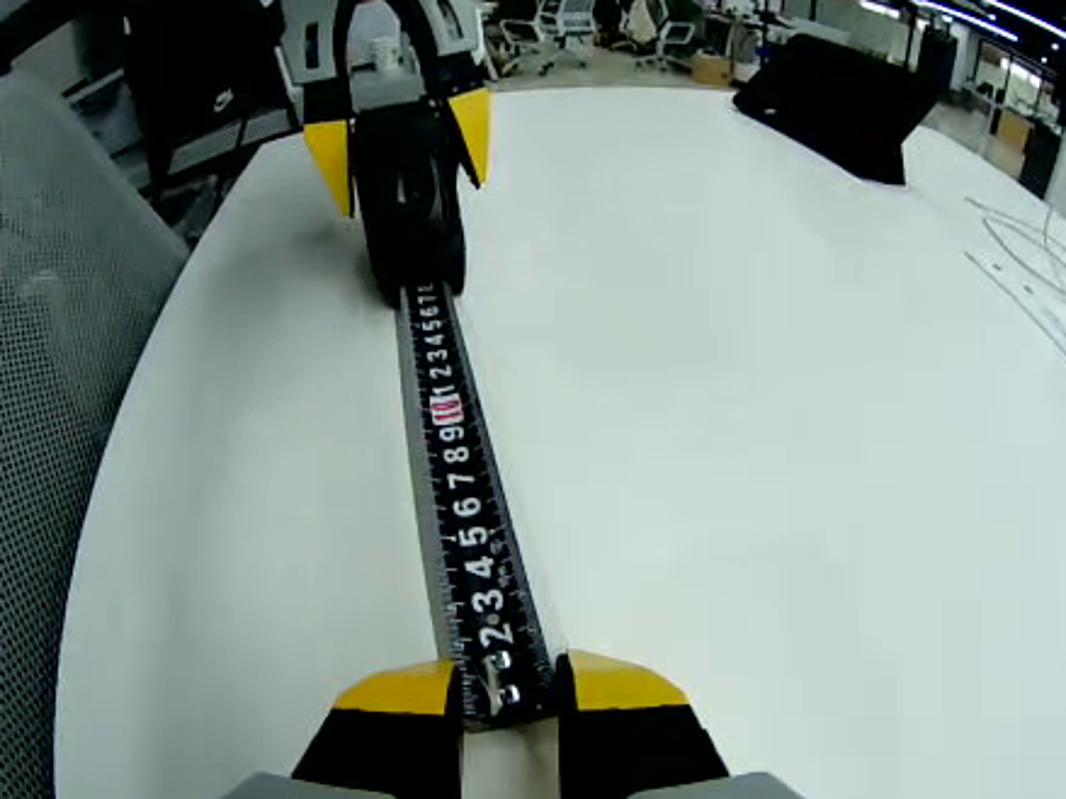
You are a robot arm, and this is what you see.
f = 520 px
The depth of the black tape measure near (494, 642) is 0.121 m.
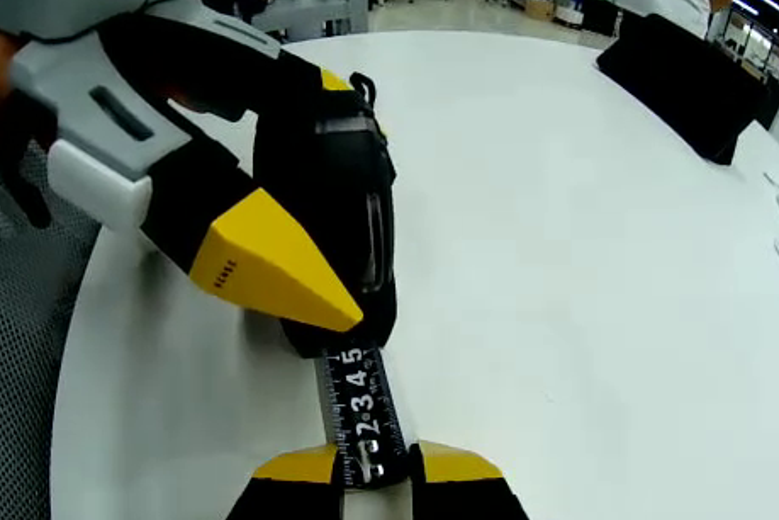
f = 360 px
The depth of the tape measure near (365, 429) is 0.118 m.
